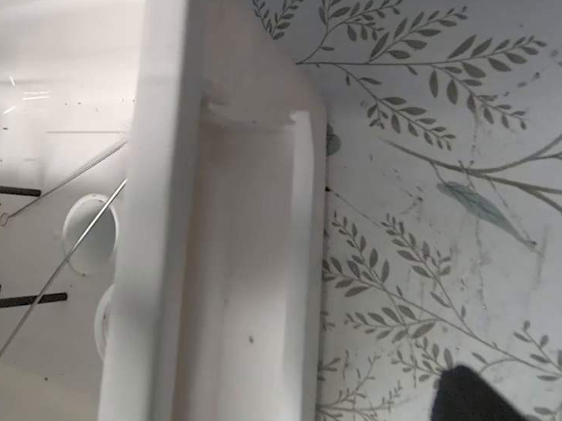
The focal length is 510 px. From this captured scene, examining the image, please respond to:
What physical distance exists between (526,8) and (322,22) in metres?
0.098

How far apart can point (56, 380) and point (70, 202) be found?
0.108m

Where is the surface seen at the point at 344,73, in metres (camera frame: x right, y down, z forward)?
(0.032, -0.069, 0.274)

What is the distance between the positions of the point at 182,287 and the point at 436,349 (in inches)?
6.66

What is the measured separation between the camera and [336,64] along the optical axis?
0.275 metres

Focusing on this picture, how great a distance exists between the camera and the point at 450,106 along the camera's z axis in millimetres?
252

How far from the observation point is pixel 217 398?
5.48 inches

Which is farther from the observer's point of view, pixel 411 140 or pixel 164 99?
pixel 411 140

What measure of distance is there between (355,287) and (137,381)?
0.171m

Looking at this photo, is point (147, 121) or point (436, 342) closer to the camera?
point (147, 121)

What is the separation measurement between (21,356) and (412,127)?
0.298m

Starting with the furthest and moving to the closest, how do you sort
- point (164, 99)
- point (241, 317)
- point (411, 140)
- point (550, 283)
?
point (411, 140) → point (550, 283) → point (241, 317) → point (164, 99)

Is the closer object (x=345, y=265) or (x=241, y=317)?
(x=241, y=317)

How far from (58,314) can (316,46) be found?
23.8 cm

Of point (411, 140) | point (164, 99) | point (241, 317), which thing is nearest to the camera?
point (164, 99)

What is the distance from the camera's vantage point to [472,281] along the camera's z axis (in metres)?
0.248

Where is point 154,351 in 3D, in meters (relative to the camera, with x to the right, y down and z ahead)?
(-0.027, 0.026, 0.111)

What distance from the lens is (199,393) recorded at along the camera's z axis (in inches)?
5.25

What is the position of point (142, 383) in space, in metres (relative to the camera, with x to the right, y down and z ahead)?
(-0.029, 0.032, 0.110)

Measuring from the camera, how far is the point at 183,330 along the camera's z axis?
12.5 cm

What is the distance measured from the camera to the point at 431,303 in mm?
255

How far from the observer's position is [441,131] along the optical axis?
0.832 feet

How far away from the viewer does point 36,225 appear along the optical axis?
0.365 meters
